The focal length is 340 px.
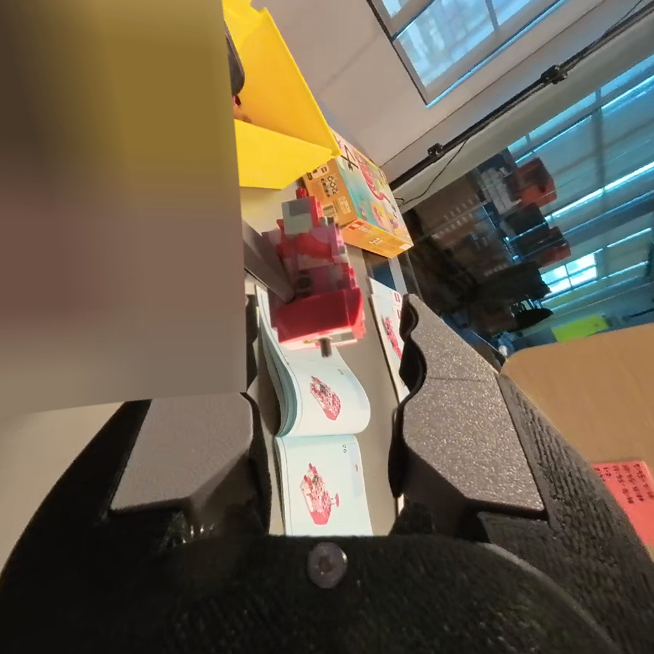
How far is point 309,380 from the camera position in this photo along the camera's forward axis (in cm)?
33.4

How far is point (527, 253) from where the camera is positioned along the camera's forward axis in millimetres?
4413

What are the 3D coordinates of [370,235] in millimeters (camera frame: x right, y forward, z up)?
(79, 611, 165)

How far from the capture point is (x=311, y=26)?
2.533 metres

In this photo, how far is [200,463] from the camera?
6.9 cm

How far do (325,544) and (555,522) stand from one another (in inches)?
1.59

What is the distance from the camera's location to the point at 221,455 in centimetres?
7.0

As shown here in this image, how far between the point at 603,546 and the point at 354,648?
0.144 feet

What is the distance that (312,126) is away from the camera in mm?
466

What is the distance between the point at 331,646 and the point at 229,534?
0.076ft

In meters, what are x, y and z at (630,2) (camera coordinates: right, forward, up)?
(2.281, 2.547, 2.441)

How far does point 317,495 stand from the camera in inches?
12.79

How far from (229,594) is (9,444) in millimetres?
201

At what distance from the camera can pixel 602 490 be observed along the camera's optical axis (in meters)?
0.063

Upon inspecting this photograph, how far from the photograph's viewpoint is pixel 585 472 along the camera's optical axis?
67 mm

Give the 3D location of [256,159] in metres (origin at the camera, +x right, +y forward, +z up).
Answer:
(-0.076, 0.369, 0.181)

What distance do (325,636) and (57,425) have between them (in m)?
0.218

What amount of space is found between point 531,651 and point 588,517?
0.091ft
